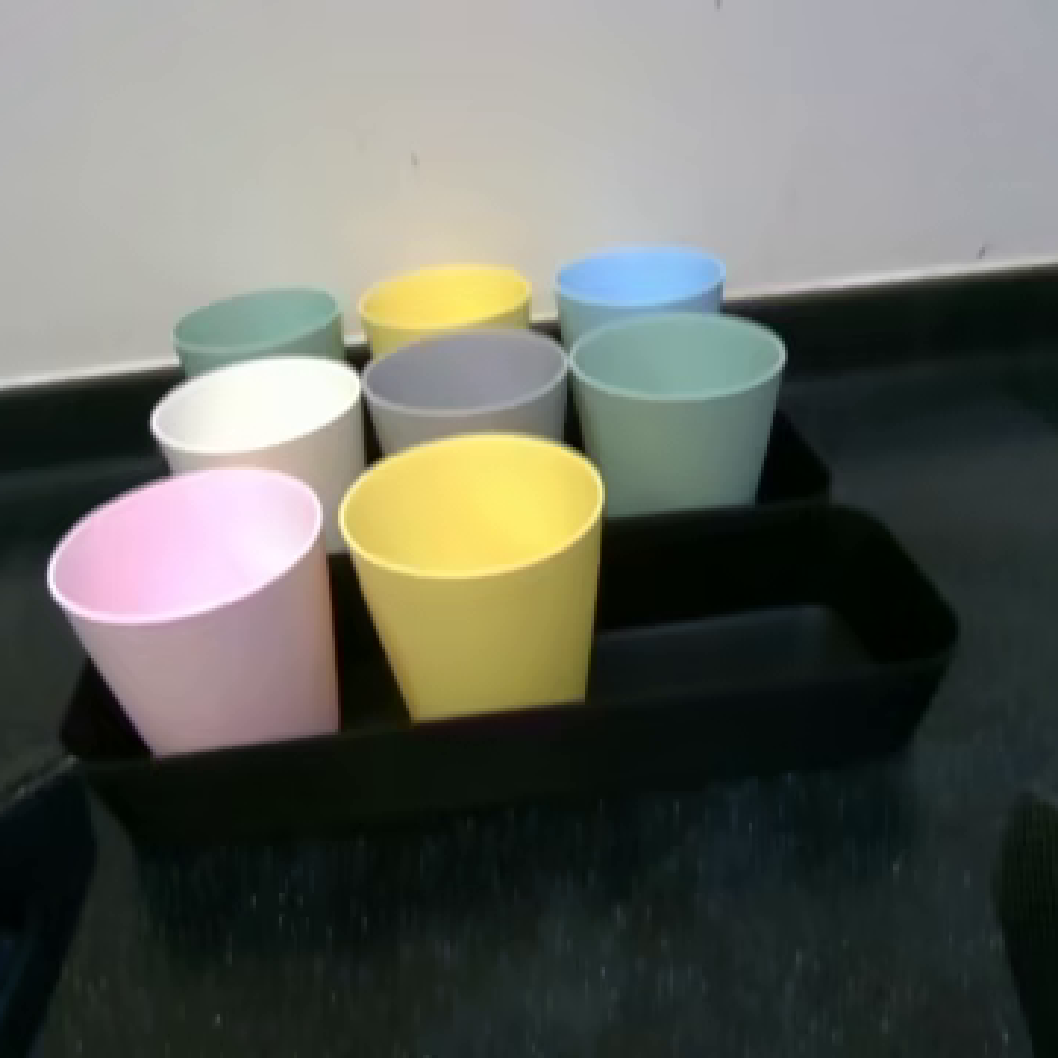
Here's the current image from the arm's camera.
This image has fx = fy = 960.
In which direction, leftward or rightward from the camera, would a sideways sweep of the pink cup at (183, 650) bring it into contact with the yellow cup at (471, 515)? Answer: rightward
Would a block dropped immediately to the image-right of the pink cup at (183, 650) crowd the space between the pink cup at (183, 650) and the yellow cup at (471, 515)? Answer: yes
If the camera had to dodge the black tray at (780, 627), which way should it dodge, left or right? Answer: left
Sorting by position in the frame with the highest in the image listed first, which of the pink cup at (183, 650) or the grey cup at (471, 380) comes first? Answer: the grey cup
